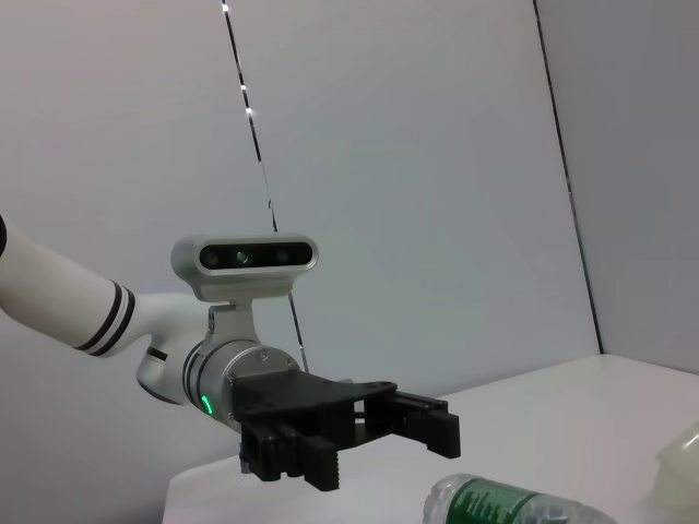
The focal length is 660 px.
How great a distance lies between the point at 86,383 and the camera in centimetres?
82.2

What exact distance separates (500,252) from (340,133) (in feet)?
0.897

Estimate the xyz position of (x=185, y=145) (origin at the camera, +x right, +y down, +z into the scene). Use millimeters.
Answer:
(-217, -149, 840)

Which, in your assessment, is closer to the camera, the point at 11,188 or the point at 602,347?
the point at 11,188

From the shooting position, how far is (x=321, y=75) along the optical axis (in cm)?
86.5

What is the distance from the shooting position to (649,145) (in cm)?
75.8

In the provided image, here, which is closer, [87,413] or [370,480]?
[370,480]

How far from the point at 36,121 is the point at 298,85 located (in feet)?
1.056

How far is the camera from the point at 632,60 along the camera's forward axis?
75.3cm

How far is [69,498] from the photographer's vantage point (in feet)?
2.700

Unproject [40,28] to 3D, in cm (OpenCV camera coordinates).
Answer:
(-38.1, -28.4, 80.6)

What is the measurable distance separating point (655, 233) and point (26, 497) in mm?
818

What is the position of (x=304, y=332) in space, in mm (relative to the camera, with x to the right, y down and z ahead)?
(-70, 91, 875)

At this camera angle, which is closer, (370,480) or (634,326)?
(370,480)

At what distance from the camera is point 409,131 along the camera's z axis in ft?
2.906

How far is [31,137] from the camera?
2.651 ft

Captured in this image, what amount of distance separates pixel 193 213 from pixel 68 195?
150 millimetres

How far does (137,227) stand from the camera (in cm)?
83.3

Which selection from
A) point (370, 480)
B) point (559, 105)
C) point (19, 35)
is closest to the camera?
point (370, 480)

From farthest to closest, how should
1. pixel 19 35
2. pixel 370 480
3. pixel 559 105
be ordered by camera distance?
pixel 559 105, pixel 19 35, pixel 370 480

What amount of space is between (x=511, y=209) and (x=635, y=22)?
0.276 meters

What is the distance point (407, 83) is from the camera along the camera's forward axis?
88.3 cm

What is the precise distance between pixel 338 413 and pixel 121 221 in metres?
0.588
